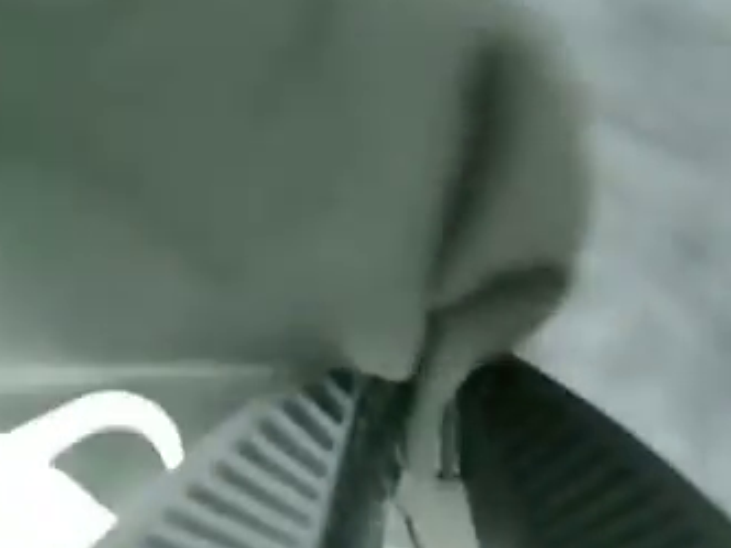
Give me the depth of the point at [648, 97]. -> roughly 146 mm
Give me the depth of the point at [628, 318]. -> roughly 172 mm
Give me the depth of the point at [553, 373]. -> roughly 180 mm
